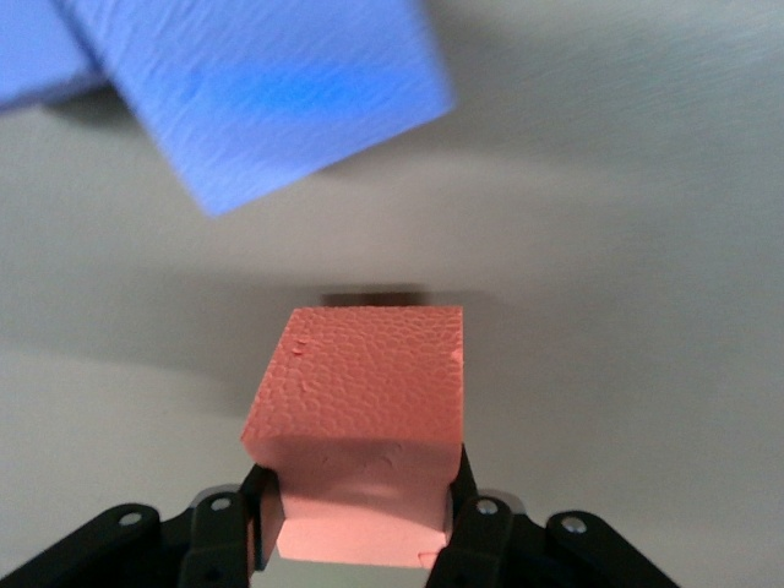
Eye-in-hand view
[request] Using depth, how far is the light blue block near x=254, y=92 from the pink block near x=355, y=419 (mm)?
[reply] 81 mm
